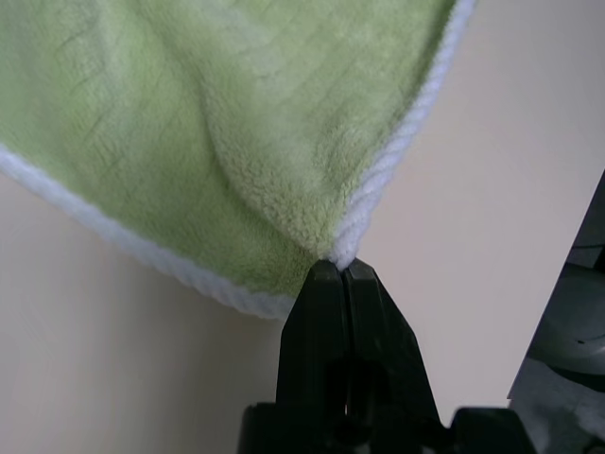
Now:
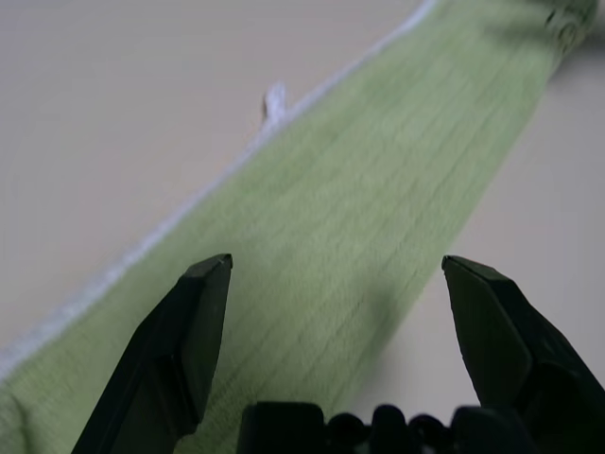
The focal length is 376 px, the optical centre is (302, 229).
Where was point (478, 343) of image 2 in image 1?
on the gripper
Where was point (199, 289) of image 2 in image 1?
on the gripper
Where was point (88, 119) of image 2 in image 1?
out of view
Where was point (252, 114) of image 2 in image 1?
out of view
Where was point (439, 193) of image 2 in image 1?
out of view
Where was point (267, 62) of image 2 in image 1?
out of view
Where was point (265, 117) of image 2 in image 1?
out of view
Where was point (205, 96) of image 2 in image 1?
out of view
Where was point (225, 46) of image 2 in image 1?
out of view
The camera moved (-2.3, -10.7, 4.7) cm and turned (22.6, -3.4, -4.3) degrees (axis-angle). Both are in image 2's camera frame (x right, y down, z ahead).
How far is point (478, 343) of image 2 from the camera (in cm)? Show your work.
In image 1: it moves with the camera, so can't triangulate
Depth by eye ≈ 9.6 cm
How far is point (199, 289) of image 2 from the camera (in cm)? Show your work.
In image 1: it moves with the camera, so can't triangulate
Depth by eye ≈ 9.4 cm
